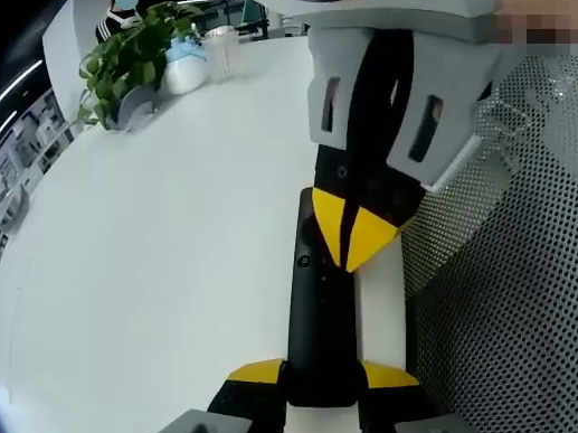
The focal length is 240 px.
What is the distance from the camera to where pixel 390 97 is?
0.310 feet

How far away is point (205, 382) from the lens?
0.383 ft

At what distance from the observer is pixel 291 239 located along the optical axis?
0.18 metres

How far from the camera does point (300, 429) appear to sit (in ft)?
0.30

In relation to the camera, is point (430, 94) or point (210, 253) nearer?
point (430, 94)

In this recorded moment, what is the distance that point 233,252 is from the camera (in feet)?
0.58

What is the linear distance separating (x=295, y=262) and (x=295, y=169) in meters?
0.10

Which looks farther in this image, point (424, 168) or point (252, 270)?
point (252, 270)

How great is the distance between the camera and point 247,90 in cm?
41.3

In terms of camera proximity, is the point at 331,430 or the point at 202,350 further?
the point at 202,350

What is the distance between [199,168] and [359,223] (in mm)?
207

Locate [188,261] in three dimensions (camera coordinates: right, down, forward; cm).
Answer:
(-8.3, 3.4, 17.7)

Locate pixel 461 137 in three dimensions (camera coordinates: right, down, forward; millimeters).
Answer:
(60, -31, 65)

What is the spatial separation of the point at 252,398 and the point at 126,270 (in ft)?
0.58

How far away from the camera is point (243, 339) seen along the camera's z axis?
0.437 feet

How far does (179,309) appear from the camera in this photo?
5.97 inches

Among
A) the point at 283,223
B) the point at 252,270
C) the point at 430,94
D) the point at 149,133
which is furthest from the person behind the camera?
the point at 149,133

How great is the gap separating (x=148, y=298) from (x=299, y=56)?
706 millimetres

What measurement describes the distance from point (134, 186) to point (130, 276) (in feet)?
0.46

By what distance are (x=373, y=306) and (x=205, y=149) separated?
26.1 centimetres

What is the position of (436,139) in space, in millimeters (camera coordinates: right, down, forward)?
(54, -31, 73)

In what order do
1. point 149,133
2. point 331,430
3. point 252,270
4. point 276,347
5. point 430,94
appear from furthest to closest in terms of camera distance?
1. point 149,133
2. point 252,270
3. point 276,347
4. point 331,430
5. point 430,94

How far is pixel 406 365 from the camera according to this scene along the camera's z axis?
113 millimetres
